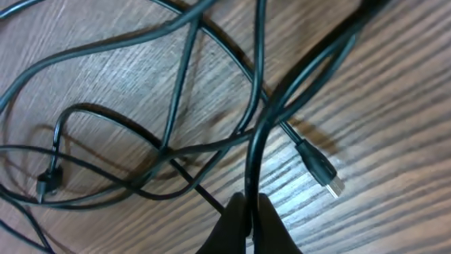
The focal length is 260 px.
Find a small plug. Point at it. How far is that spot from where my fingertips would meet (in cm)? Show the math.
Where the fingertips would meet: at (250, 205), depth ≈ 9.5 cm
Small plug: at (50, 178), depth ≈ 18.2 cm
Forward = object depth - fingertip depth = 18.2 - 9.5 = 8.7 cm
Right of the fingertips ≈ -14.3 cm
Down from the fingertips ≈ 1.4 cm
Total distance = √(forward² + right² + down²) = √(8.7² + (-14.3)² + 1.4²) = 16.8 cm
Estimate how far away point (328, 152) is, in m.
0.118
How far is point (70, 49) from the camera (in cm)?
12.9
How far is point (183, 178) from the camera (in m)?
0.153
